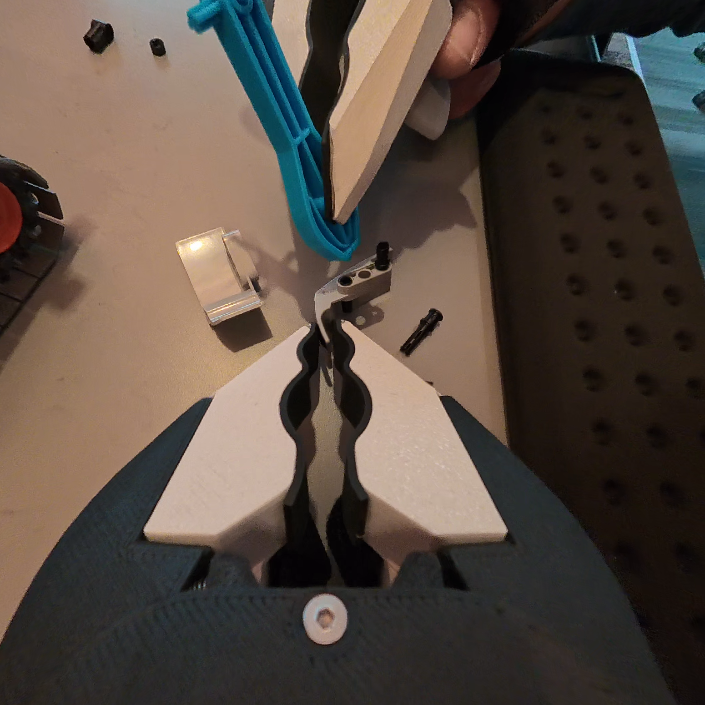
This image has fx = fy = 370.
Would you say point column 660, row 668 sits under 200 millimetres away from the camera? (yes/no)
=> yes
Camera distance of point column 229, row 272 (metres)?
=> I'd say 0.164 metres.
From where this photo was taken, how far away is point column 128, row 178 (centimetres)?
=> Point column 128, row 178 sits about 17.3 centimetres away.
